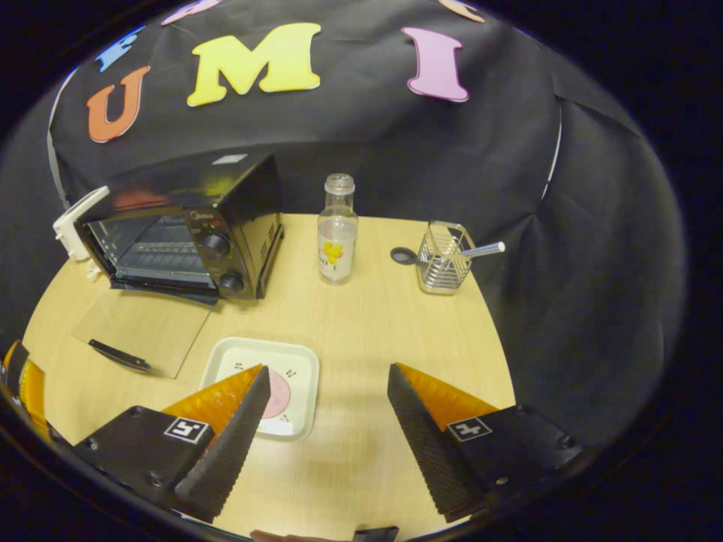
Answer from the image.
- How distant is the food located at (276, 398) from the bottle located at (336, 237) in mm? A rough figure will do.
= 261
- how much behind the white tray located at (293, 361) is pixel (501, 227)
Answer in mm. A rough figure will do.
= 448
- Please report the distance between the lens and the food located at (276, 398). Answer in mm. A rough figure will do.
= 248
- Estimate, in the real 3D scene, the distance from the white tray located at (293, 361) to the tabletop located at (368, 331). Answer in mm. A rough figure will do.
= 119
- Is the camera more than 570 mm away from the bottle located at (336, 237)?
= No.
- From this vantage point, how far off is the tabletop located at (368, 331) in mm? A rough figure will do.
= 346
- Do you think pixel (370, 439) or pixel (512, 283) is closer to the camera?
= pixel (370, 439)
